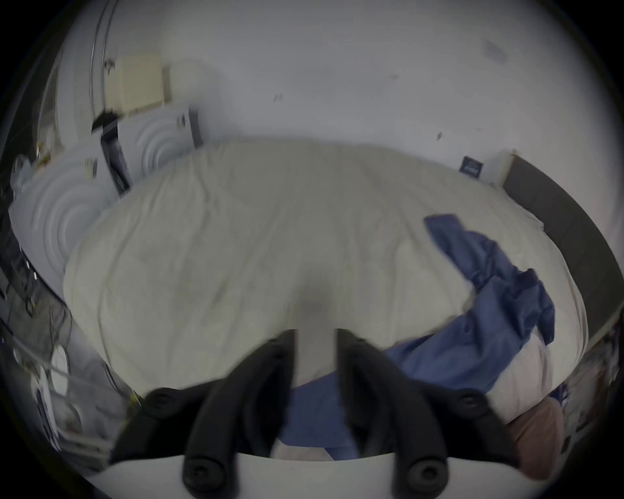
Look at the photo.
<question>What is the depth value of the point at (x=198, y=367)? Answer in cm. Round it. Tell me briefly.</question>
<answer>17 cm or so.</answer>
<question>What is the depth value of the point at (x=315, y=166)? Answer in cm. Round it. Tell me briefly.</question>
<answer>57 cm or so.</answer>
<question>What is the depth value of the point at (x=204, y=311)? Answer in cm. Round it. Tell me briefly.</question>
<answer>22 cm or so.</answer>
<question>What is the depth value of the point at (x=367, y=323)? Answer in cm. Round it. Tell me briefly.</question>
<answer>22 cm or so.</answer>
